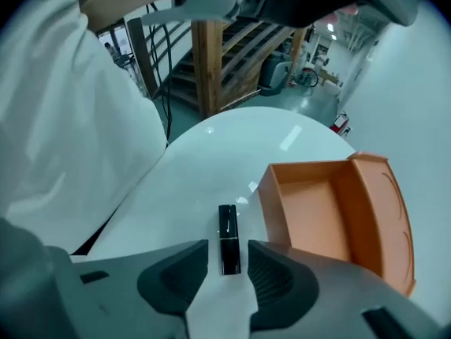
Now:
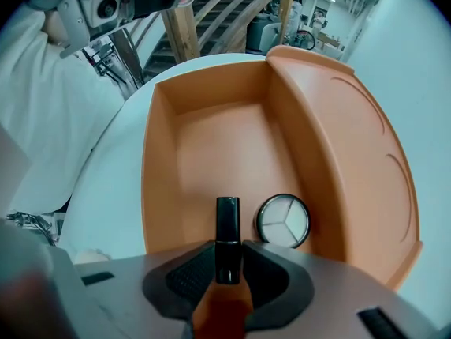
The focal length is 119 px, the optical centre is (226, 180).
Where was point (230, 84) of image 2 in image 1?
[319, 171]
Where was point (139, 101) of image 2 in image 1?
[197, 145]
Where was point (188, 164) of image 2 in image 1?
hidden
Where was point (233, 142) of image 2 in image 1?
[315, 222]
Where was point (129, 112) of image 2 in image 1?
[186, 157]
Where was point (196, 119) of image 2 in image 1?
[283, 195]
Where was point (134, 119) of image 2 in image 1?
[197, 170]
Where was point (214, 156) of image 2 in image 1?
[303, 236]
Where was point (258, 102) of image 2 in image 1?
[326, 182]
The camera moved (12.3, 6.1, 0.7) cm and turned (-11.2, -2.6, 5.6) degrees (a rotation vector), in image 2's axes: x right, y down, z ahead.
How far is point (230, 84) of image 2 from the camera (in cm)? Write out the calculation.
Same point in image 1: (319, 171)
Lens distortion: too large to triangulate
Depth by eye: about 11.8 cm
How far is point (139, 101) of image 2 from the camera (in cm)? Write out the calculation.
Same point in image 1: (197, 145)
Lens distortion: too large to triangulate
Depth by eye: about 17.7 cm
